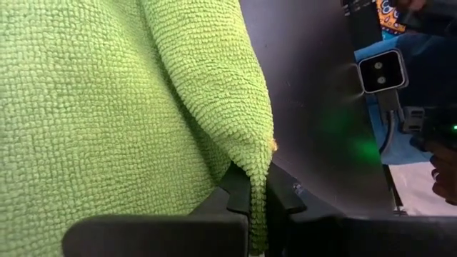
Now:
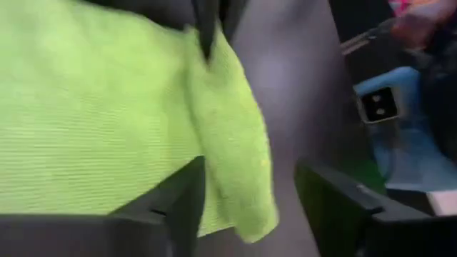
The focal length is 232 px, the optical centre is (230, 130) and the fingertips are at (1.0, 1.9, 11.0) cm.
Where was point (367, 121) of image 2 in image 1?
[366, 90]
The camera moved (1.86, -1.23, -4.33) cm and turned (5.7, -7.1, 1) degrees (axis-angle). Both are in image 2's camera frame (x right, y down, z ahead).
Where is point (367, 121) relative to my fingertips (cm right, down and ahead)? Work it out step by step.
Match in image 1: (366, 90)
Lens distortion: small
Without the rotation = (366, 90) rotated by (-5.7, 7.1, -1) degrees = (405, 108)
Parallax in x = 405 − 367 = 38 px
Pixels from centre = 405 − 230 = 175 px
Depth = (focal length × move right − pixels from centre × move ahead) ÷ parallax = (232 × 1.86 − 175 × (-4.33)) ÷ 38 = (431.52 − (-757.75)) ÷ 38 = 1189.27 ÷ 38 = 31.3 cm
Right of the camera ≈ 18.7 cm
Down from the camera ≈ -1.3 cm
Offset = (right, down, depth) − fingertips = (18.7, -1.3, 31.3) − (1.0, 1.9, 11.0) = (17.7, -3.2, 20.3) cm
Between the fingers? no
